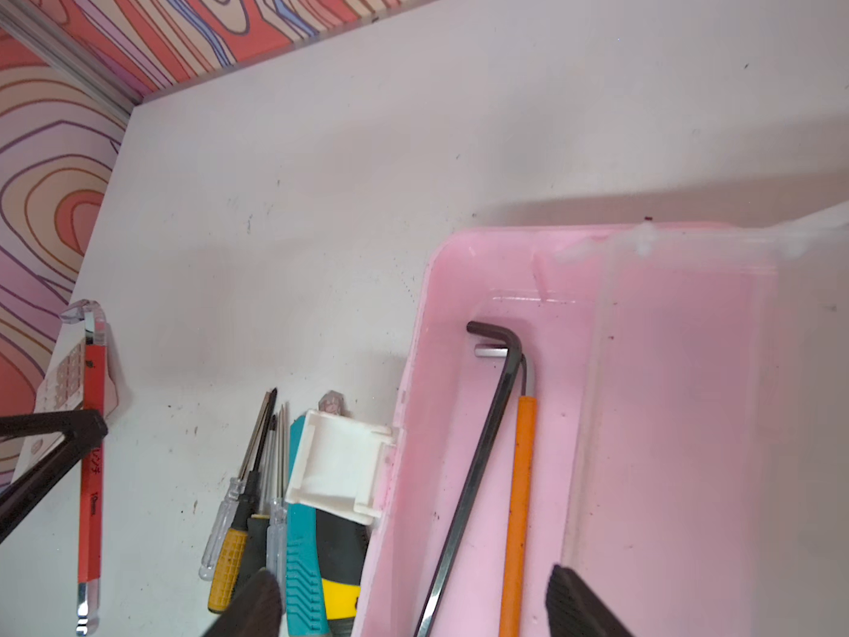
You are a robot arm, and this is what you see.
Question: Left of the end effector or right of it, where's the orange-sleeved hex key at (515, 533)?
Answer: right

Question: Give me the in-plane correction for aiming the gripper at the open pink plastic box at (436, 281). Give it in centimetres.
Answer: right 2.0, up 2.0

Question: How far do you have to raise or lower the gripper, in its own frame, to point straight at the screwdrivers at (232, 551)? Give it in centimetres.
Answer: down 17.4

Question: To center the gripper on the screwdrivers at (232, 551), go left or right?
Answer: left

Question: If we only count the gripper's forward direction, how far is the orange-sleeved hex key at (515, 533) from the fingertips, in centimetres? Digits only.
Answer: 10.8

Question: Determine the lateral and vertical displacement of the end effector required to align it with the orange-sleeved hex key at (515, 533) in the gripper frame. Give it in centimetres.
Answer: right 6.6, down 10.4

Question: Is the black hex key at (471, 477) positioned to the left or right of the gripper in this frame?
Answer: right

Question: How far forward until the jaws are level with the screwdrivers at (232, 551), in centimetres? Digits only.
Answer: 15.6

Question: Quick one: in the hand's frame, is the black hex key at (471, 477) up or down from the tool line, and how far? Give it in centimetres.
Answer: down 8.9

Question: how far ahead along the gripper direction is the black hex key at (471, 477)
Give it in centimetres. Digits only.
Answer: 13.5

